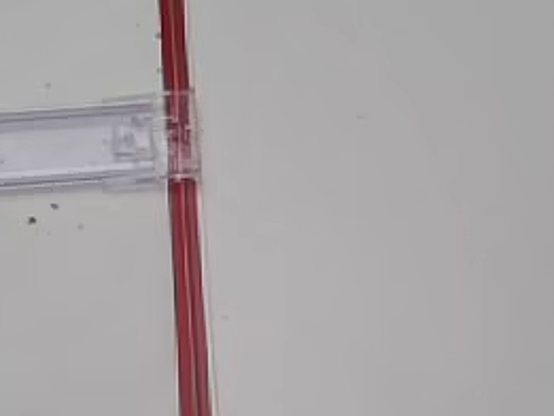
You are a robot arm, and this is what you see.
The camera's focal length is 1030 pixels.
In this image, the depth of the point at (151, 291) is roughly 36.4 cm.
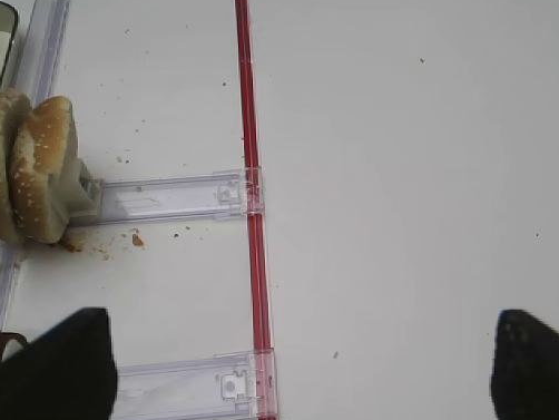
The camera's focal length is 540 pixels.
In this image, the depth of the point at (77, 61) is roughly 47.2 cm.
